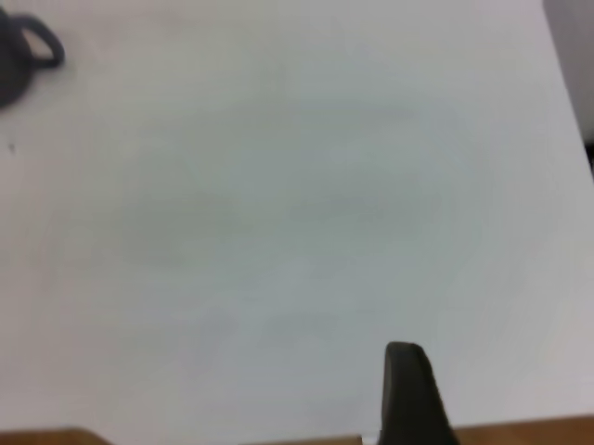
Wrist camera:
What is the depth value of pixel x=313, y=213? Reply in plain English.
It's about 50.2 cm away.
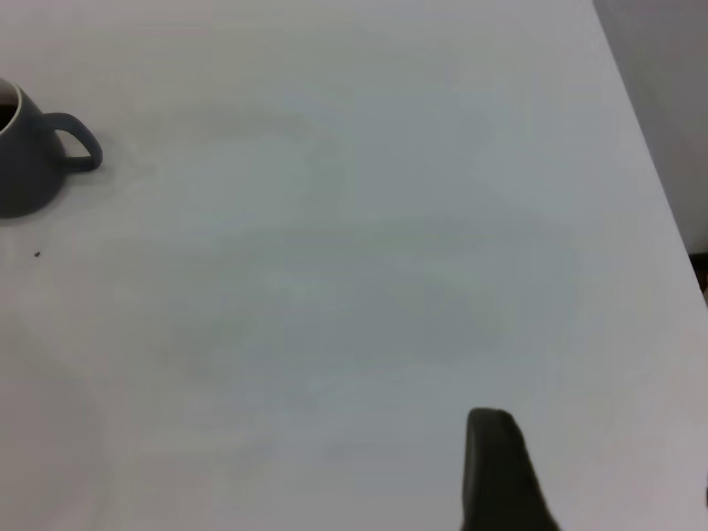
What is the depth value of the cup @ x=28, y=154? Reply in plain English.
It's about 53.1 cm away.
